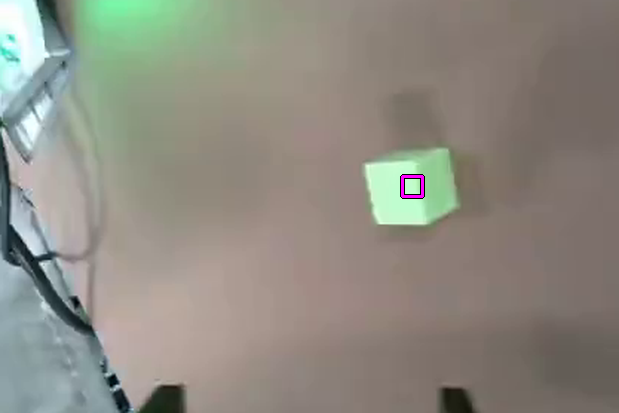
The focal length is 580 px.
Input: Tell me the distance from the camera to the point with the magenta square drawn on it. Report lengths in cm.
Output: 17.4 cm
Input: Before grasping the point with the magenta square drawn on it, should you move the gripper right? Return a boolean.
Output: true
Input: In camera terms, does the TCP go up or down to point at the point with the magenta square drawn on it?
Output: up
